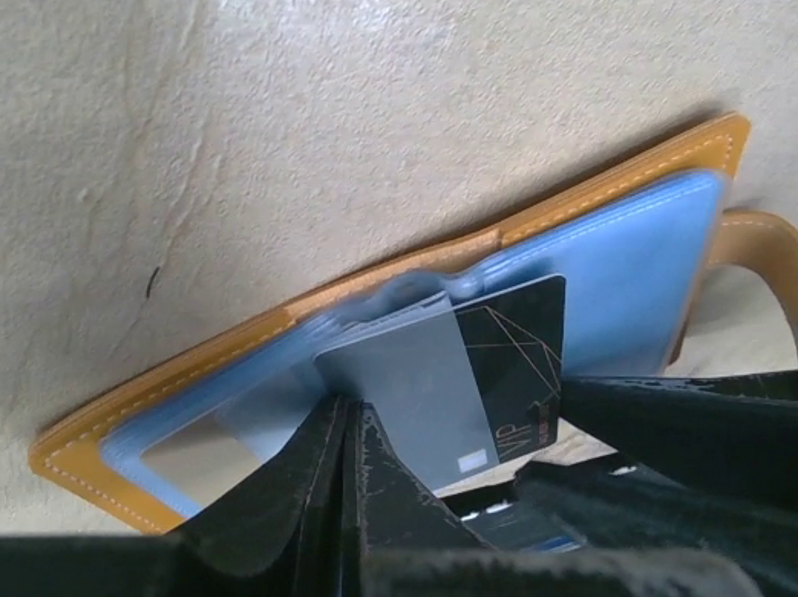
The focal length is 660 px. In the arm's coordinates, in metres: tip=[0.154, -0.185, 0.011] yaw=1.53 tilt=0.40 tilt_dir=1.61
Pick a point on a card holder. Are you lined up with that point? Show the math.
Card holder: pixel (762, 244)
Going straight down, the gripper lands at: (332, 379)
Gap right in the picture ≈ 0.121 m
Gap up in the picture ≈ 0.009 m
Picture right, in the arm's axes = (cos(yaw), sin(yaw)) = (cos(1.53), sin(1.53)) = (0.041, 0.999)
Picture up, in the arm's axes = (-sin(yaw), cos(yaw)) = (-0.999, 0.041)
Move = gap right × picture right + gap up × picture up = 0.121 × (0.041, 0.999) + 0.009 × (-0.999, 0.041) = (-0.004, 0.121) m
Target = tip + move = (0.154, -0.185) + (-0.004, 0.121) = (0.150, -0.064) m
Distance to move = √((-0.004)² + 0.121²) = 0.121 m
Lined up (within 0.02 m)? 0.121 ≥ 0.02, so no
